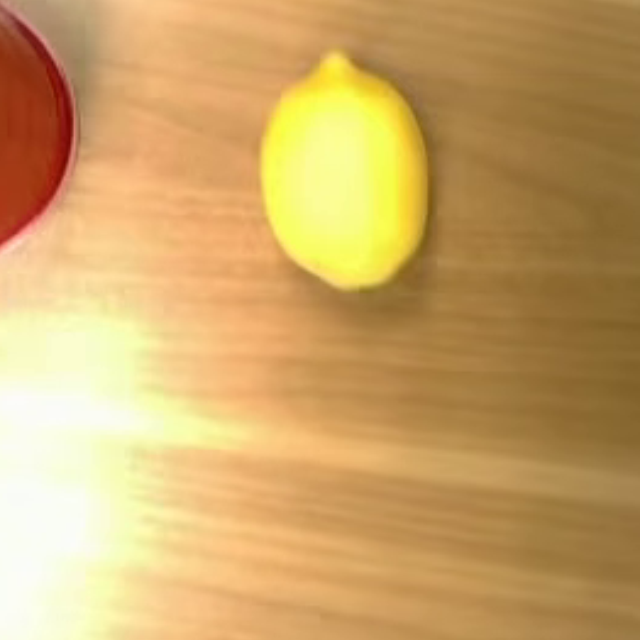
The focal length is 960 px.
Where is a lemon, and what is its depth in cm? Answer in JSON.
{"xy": [345, 174], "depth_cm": 26.7}
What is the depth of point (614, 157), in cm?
31.7
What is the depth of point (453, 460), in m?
0.313
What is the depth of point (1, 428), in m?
0.304
